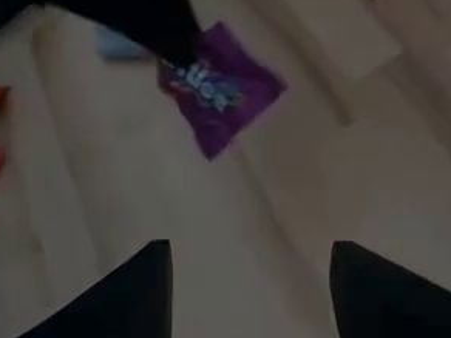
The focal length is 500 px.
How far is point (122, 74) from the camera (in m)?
0.449
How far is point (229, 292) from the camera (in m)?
0.337
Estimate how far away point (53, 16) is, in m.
0.521
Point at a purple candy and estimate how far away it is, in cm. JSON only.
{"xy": [224, 91], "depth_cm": 25.3}
